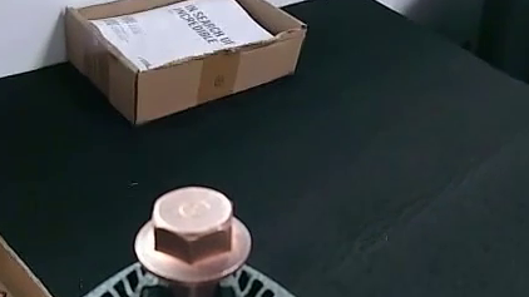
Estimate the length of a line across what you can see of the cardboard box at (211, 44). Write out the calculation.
Real span ≈ 24.1 cm
Edges: (79, 70), (305, 27)
Span in pixels = √((305 − 79)² + (70 − 27)²) = 230 px
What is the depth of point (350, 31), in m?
0.777
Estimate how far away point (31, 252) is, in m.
0.391
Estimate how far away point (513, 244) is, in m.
0.504
